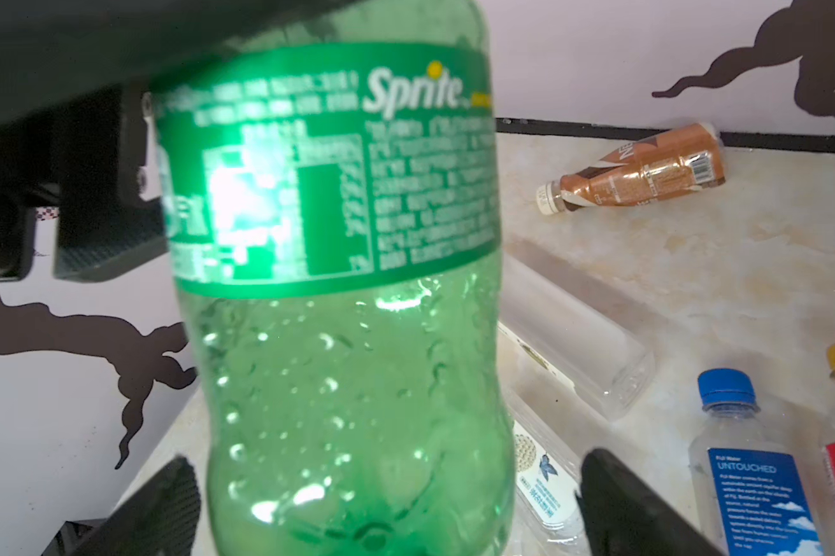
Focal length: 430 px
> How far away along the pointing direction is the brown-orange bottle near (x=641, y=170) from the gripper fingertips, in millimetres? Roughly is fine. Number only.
317
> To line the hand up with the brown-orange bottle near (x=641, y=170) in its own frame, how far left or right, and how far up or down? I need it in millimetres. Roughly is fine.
right by 241; down by 45
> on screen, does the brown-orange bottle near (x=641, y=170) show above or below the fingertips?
above
